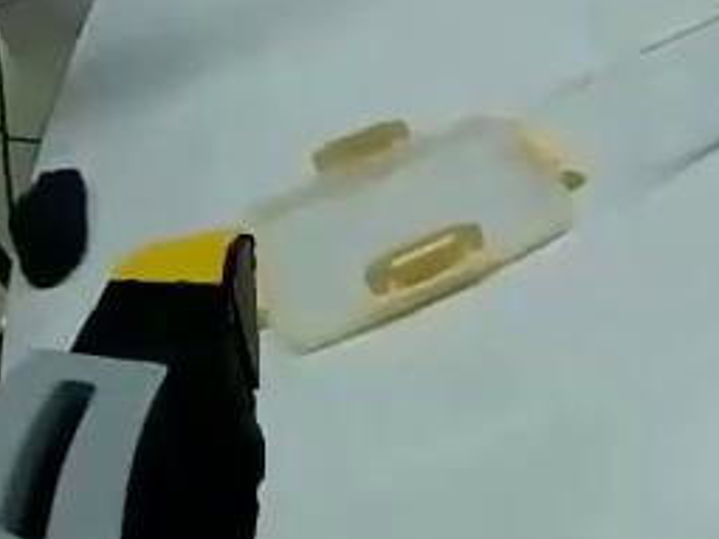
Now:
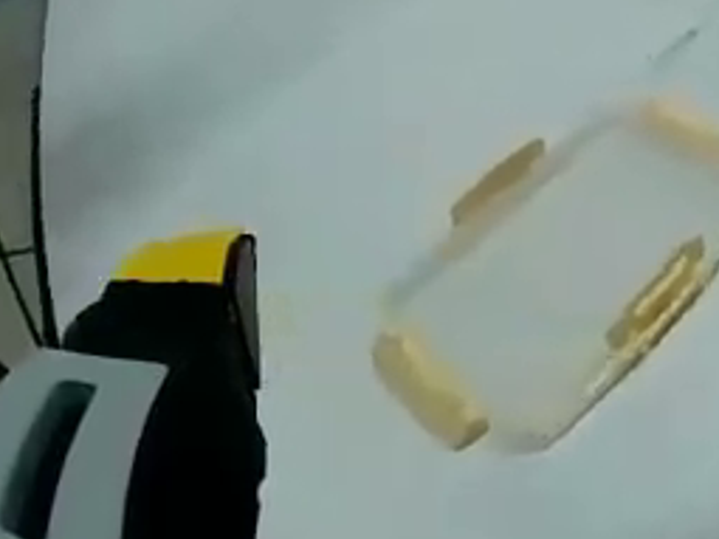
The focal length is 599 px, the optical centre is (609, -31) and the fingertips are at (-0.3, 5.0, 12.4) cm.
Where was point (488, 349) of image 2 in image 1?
[301, 270]
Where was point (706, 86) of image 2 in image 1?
[579, 120]
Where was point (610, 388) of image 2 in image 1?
[371, 327]
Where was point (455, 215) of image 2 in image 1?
[317, 162]
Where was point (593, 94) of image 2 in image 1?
[479, 104]
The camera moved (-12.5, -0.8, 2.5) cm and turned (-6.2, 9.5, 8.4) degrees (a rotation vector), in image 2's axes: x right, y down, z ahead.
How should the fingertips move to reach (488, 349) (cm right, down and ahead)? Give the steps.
In image 1: (301, 270)
Lens distortion: too large to triangulate
Estimated depth ~ 21.7 cm
Right of the camera ~ -5.2 cm
Down from the camera ~ 16.4 cm
From the fingertips = (right, down, depth) - fingertips = (-5.2, 16.4, 21.7) - (-0.3, 5.0, 12.4) = (-4.9, 11.4, 9.3) cm
Would the fingertips close on that exact spot? no
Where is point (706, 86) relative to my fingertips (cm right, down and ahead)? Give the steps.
In image 1: (579, 120)
Lens distortion: small
Corrected for the turn = (579, 120) rotated by (6.2, -9.5, -8.4) degrees = (498, 65)
Parallax in x = 498 - 706 = -208 px
Pixels from centre = 498 - 609 = -111 px
Depth = (focal length * move right - pixels from centre * move ahead) / parallax = (599 * (-12.5) - (-111) * 2.5) / (-208) = (-7487.5 - (-277.5)) / (-208) = -7210 / (-208) = 34.7 cm
Right of the camera ~ 5.8 cm
Down from the camera ~ 6.9 cm
From the fingertips = (right, down, depth) - fingertips = (5.8, 6.9, 34.7) - (-0.3, 5.0, 12.4) = (6.1, 1.9, 22.3) cm
Would the fingertips close on that exact spot? no
